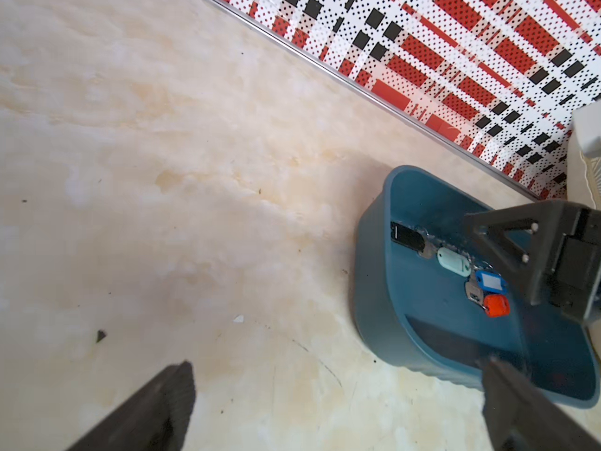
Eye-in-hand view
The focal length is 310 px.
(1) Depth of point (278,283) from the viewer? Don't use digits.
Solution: Two hundred forty-eight millimetres
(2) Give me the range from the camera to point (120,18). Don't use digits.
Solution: Two hundred ninety-eight millimetres
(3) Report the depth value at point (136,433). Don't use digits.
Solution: Eighty-three millimetres
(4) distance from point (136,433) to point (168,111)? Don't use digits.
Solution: Two hundred forty-seven millimetres
